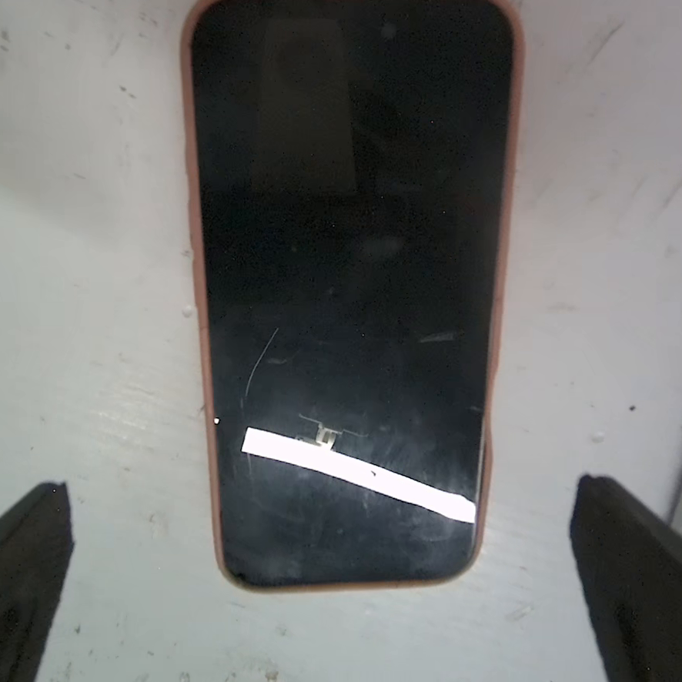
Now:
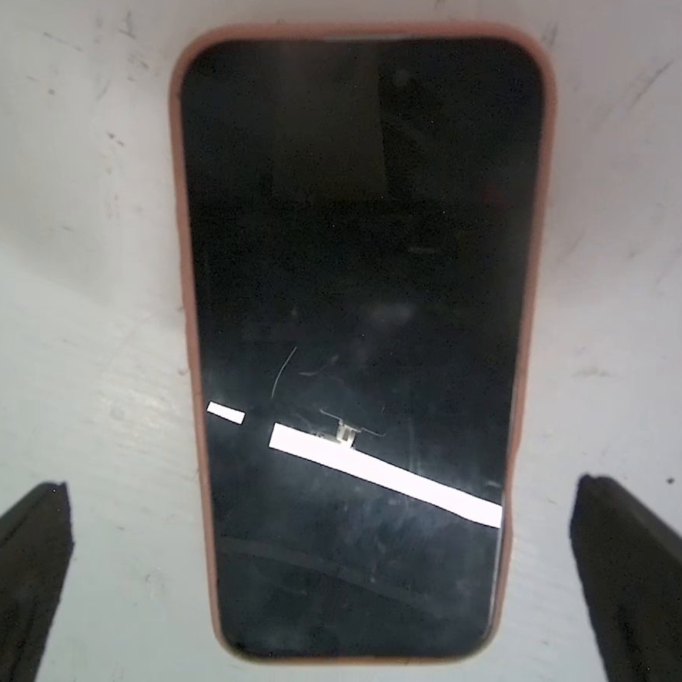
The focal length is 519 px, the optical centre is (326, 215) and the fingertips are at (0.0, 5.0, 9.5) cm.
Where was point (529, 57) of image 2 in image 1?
[502, 14]
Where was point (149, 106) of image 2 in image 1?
[159, 60]
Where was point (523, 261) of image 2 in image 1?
[496, 214]
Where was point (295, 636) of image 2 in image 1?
[293, 563]
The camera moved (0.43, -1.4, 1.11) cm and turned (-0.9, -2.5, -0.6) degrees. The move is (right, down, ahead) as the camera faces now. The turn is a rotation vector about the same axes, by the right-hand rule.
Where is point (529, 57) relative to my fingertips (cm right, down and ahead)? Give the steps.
In image 1: (502, 14)
Lens distortion: small, but non-square pixels can throw off triangulation
Depth ≈ 9.6 cm
Right of the camera = (x - centre x) * depth / focal length = (529 - 326) * 9.6 / 519 = 3.8 cm
Down from the camera = (y - centre y) * depth / focal length = (57 - 215) * 9.6 / 519 = -2.9 cm
From the fingertips = (right, down, depth) - fingertips = (3.8, -2.9, 9.6) - (0.0, 5.0, 9.5) = (3.8, -7.9, 0.1) cm
Between the fingers? no
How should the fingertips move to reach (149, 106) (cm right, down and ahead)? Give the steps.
In image 1: (159, 60)
Lens distortion: small
With the camera's turn undone = (159, 60) rotated by (0.9, 2.5, 0.6) degrees = (185, 52)
Parallax in y = 52 - 106 = -54 px
Pixels from centre = 52 - 215 = -163 px
Depth = (focal length * move down - pixels from centre * move ahead) / parallax = (519 * (-1.4) - (-163) * 1.11) / (-54) = (-726.6 - (-180.93)) / (-54) = -545.67 / (-54) = 10.1 cm
Right of the camera = (x - centre x) * depth / focal length = (149 - 326) * 10.1 / 519 = -3.4 cm
Down from the camera = (y - centre y) * depth / focal length = (106 - 215) * 10.1 / 519 = -2.1 cm
From the fingertips = (right, down, depth) - fingertips = (-3.4, -2.1, 10.1) - (0.0, 5.0, 9.5) = (-3.4, -7.1, 0.6) cm
Between the fingers? no
